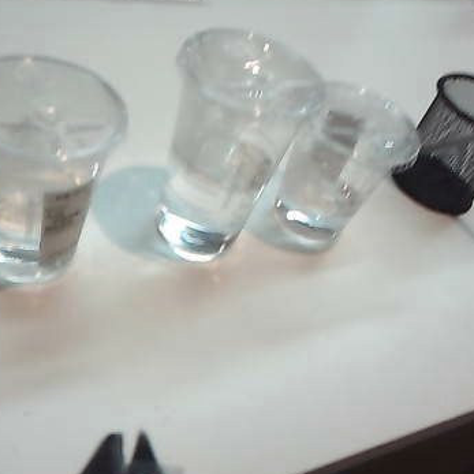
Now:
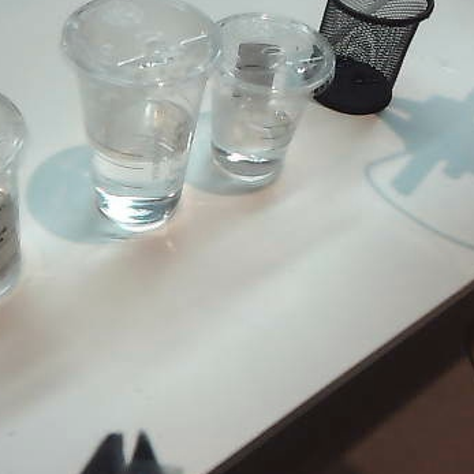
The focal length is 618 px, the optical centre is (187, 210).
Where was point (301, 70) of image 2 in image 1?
[386, 145]
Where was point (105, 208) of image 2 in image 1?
[163, 228]
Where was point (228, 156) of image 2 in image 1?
[288, 214]
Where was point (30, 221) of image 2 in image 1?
[92, 220]
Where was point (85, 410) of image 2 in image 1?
[101, 411]
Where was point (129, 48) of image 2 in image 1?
[240, 78]
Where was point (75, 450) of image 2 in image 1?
[83, 446]
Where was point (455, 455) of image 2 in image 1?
out of view
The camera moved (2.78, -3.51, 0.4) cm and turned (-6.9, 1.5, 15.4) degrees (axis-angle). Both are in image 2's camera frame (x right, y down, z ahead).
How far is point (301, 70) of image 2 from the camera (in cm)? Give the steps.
In image 1: (386, 145)
Lens distortion: small
Corrected for the turn = (386, 145) rotated by (6.9, -1.5, -15.4) degrees = (338, 20)
Disparity in y = 20 - 70 = -50 px
Pixels from centre = 20 - 210 = -190 px
Depth = (focal length · move down - pixels from centre · move ahead) / disparity = (618 · (-3.51) - (-190) · 0.4) / (-50) = (-2169.18 - (-76)) / (-50) = -2093.18 / (-50) = 41.9 cm
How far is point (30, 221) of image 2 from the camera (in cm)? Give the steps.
In image 1: (92, 220)
Lens distortion: small
Corrected for the turn = (92, 220) rotated by (6.9, -1.5, -15.4) degrees = (71, 173)
Disparity in y = 173 - 221 = -48 px
Pixels from centre = 173 - 210 = -37 px
Depth = (focal length · move down - pixels from centre · move ahead) / disparity = (618 · (-3.51) - (-37) · 0.4) / (-48) = (-2169.18 - (-14.8)) / (-48) = -2154.38 / (-48) = 44.9 cm
